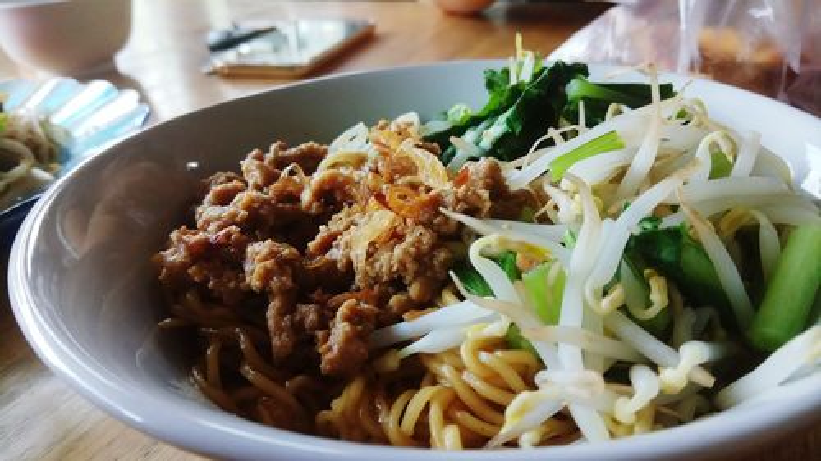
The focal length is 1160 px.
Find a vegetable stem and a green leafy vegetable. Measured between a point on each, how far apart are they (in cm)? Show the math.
Vegetable stem: at (585, 153), depth ≈ 36.1 cm
Green leafy vegetable: at (678, 261), depth ≈ 32.0 cm
Gap in the image plane ≈ 3.8 cm
Depth gap = 36.1 - 32.0 = 4.1 cm
Total distance = sqrt(gap in the image plane^2 + depth gap^2) = sqrt(3.8^2 + 4.1^2) = 5.6 cm
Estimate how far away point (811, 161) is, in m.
0.37
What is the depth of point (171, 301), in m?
0.37
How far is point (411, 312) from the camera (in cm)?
34.2
